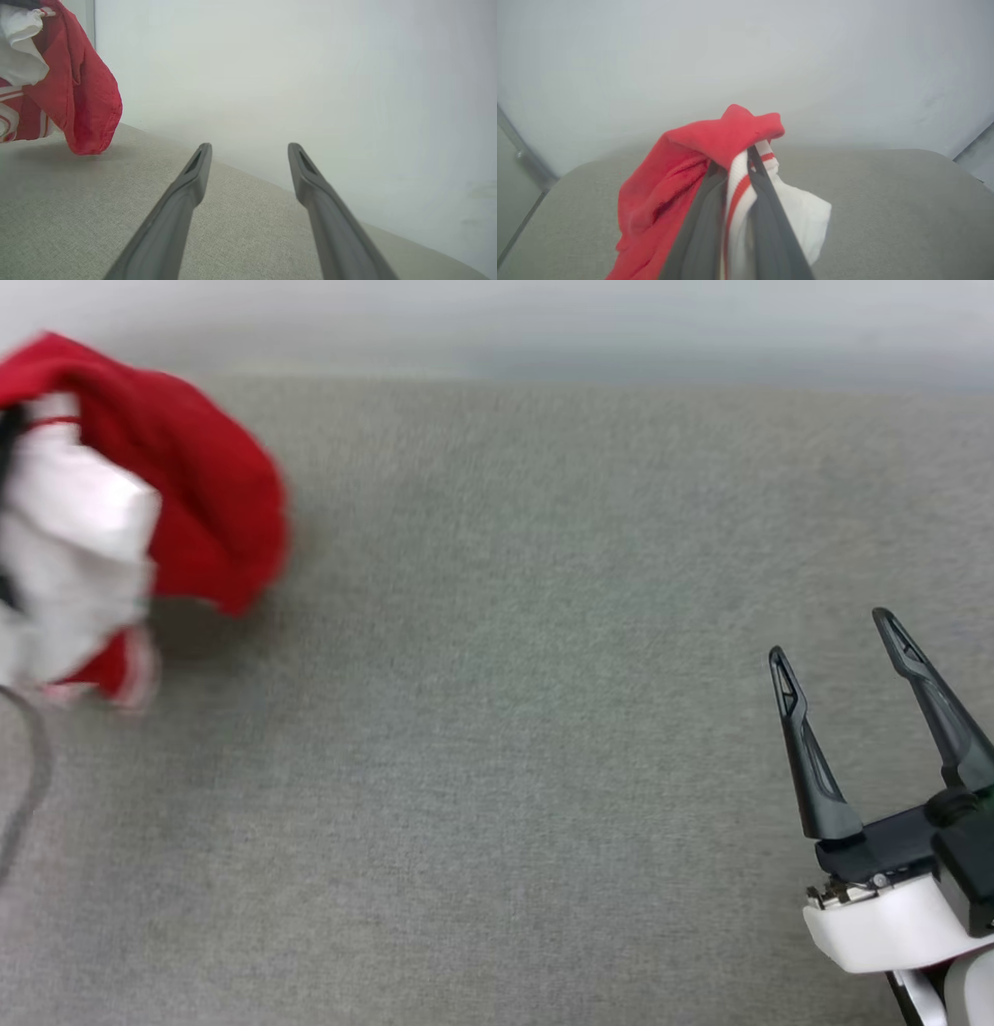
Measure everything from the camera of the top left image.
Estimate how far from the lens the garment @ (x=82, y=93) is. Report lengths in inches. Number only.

12.5

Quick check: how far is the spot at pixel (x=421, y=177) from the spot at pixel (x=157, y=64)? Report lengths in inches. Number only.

35.3

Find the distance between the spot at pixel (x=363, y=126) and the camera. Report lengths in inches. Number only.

19.5

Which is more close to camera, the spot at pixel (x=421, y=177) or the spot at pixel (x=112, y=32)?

spot at pixel (x=421, y=177)

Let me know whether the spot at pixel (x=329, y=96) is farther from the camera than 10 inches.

yes

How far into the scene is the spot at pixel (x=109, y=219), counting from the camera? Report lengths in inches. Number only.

9.8

